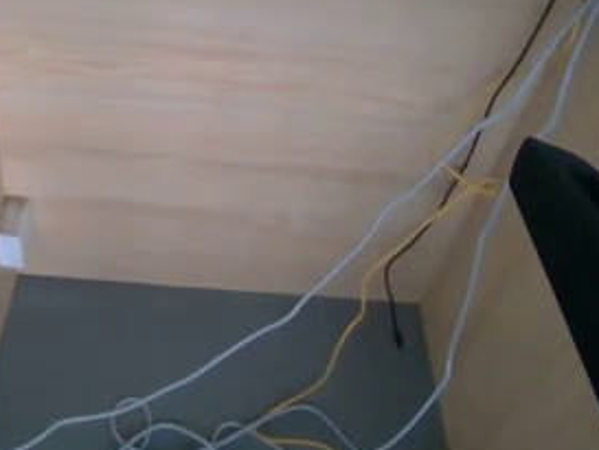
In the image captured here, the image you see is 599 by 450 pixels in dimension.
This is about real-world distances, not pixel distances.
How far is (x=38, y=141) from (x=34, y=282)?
1.092 ft

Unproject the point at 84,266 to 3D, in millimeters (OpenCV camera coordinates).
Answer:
(-375, 76, 1248)

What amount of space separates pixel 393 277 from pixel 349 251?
0.100 m

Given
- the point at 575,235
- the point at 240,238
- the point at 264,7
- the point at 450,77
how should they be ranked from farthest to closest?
1. the point at 240,238
2. the point at 450,77
3. the point at 264,7
4. the point at 575,235

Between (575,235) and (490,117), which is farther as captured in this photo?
(490,117)

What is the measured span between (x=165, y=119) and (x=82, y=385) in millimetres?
463

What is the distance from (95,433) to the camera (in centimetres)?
111.9

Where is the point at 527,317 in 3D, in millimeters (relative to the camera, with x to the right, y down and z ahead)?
(295, 121, 1021)

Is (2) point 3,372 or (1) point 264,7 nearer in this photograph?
(1) point 264,7

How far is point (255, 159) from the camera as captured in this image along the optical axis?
1085 mm

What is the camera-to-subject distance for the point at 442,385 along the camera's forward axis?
1.254 meters

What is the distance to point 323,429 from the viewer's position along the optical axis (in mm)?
1207

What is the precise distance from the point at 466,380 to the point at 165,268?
519 millimetres

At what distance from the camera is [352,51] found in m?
0.954

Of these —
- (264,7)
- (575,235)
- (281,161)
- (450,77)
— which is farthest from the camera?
(281,161)

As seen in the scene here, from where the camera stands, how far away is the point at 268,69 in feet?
3.158

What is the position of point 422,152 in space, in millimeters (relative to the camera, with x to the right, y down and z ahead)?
(177, -105, 1101)

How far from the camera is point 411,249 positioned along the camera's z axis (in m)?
1.252

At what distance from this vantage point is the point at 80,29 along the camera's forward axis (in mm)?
882

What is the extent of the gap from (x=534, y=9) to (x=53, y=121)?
25.29 inches

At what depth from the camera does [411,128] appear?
3.493 feet

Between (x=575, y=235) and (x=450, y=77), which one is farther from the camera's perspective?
(x=450, y=77)
